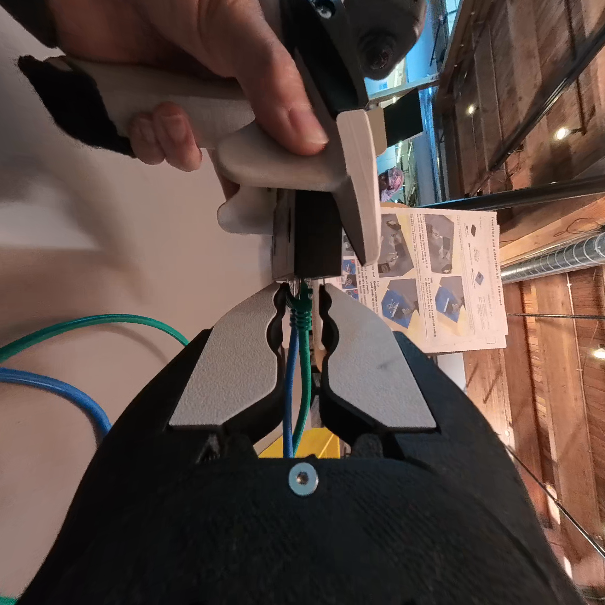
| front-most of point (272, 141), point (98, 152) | point (272, 141) |
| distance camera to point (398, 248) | 50.3 centimeters |
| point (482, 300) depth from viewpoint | 55.5 centimeters |
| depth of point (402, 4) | 13.8 centimeters |
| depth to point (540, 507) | 440.5 centimeters |
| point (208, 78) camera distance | 12.0 centimeters |
